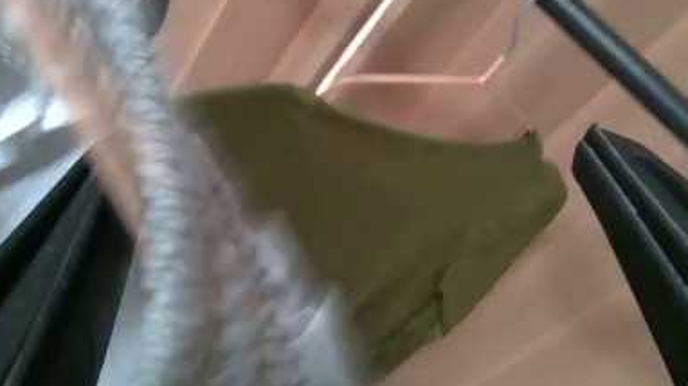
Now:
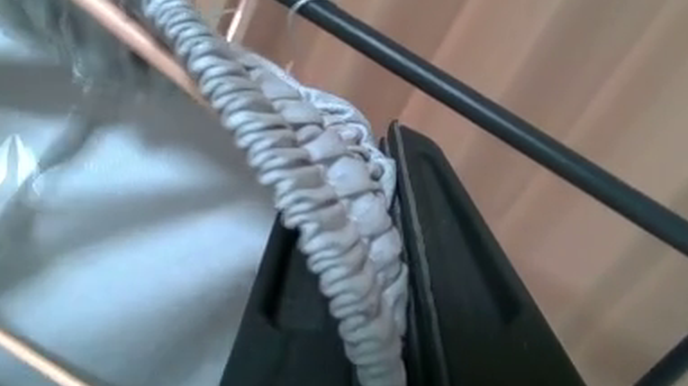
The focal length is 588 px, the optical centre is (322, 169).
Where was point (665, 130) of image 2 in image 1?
out of view
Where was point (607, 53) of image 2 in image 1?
out of view
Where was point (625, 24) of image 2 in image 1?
out of view
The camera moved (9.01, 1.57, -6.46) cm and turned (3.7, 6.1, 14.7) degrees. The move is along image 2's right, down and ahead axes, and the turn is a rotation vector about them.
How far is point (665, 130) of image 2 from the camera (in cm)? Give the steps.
Same point in image 1: out of view, so can't triangulate
Depth ~ 72.6 cm
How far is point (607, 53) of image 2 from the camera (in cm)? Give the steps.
Same point in image 1: out of view, so can't triangulate
Depth ~ 70.4 cm
